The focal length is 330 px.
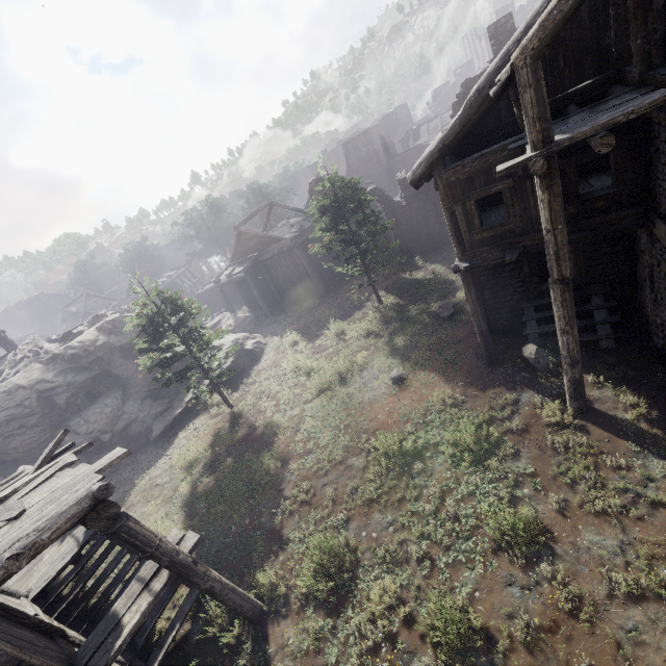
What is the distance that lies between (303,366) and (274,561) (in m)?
10.3

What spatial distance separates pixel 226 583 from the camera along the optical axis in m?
7.89

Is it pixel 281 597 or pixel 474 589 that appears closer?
pixel 474 589

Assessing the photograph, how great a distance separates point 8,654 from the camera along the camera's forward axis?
496 centimetres

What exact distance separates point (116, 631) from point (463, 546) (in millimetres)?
7503

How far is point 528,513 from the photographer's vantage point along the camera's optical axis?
25.2 feet

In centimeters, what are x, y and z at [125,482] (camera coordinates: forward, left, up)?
(1658, 1034, -743)

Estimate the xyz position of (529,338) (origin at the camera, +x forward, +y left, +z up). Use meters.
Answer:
(12.56, -7.40, -0.22)

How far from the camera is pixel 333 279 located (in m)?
29.7

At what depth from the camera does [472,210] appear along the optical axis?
992 cm

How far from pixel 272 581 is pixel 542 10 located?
590 inches

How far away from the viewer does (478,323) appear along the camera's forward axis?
11844mm

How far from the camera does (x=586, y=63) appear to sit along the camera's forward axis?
10406 millimetres

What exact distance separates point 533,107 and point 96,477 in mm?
10915

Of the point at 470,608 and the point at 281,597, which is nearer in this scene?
the point at 470,608

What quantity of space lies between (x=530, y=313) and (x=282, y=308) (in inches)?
838

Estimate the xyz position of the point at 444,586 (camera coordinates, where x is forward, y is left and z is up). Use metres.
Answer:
(7.33, -2.46, -5.58)

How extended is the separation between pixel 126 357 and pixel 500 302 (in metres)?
21.7

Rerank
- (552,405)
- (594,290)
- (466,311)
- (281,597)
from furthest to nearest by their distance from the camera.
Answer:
(466,311), (594,290), (552,405), (281,597)

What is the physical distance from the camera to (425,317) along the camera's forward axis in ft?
58.5

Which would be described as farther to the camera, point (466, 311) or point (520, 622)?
point (466, 311)

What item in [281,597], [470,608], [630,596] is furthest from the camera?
[281,597]

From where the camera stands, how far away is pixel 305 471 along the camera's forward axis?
1221 centimetres
